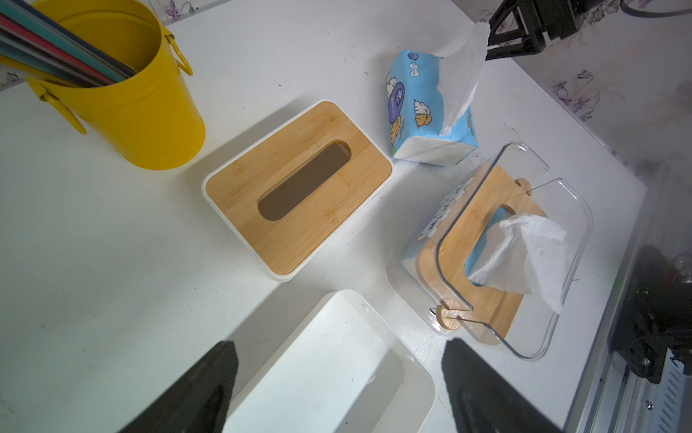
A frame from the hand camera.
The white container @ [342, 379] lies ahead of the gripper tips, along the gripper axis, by 3.6 inches.
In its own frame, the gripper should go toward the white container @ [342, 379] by 0.0 inches right and 6.8 inches down.
